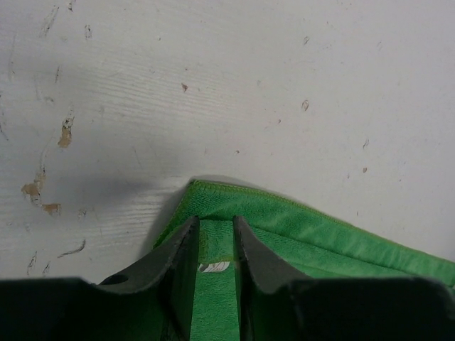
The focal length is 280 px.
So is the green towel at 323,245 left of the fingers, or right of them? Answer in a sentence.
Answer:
The answer is right.
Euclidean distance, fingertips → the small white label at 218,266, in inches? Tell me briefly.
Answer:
Something like 3.2 in.
